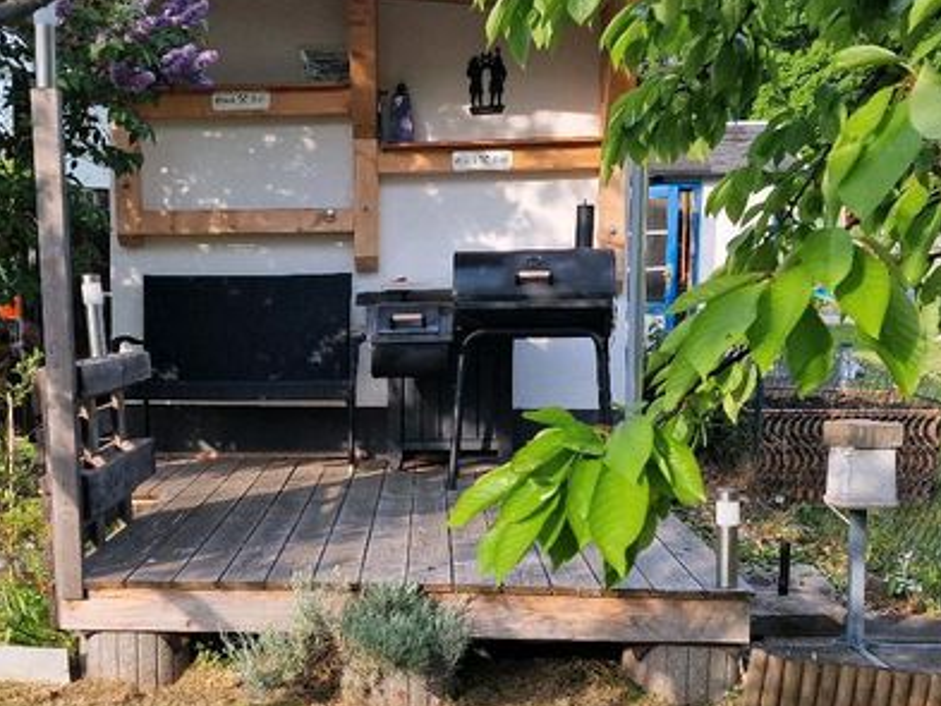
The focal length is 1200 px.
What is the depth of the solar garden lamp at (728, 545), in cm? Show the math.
Endpoints: (728, 489), (728, 589)
Real size: about 33.7 cm
Size in pixels = 589 - 489 = 100 px
Distance = focal length * real size / size in pixels = 1200 * 33.7 / 100 = 404.4 cm
